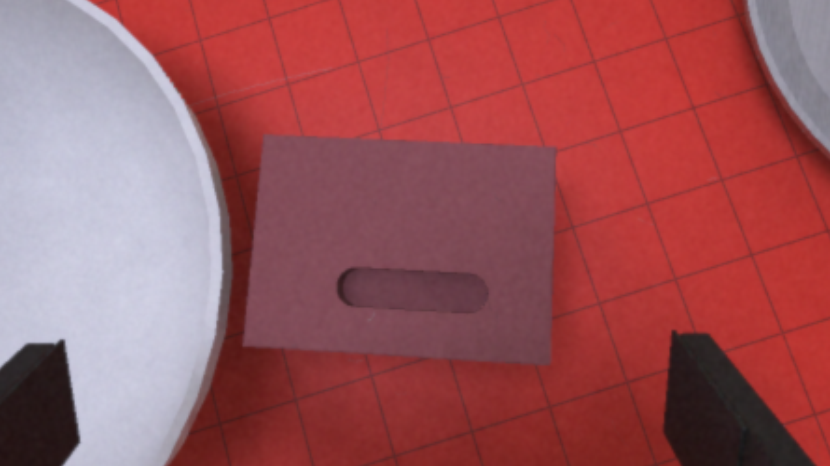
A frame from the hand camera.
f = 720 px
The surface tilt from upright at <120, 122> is 46 degrees.
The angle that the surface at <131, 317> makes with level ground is 12 degrees.
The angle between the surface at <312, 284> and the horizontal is 0 degrees.
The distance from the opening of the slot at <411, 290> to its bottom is 10 millimetres.
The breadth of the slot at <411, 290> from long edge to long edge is 10 millimetres.
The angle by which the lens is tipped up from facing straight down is 7 degrees.
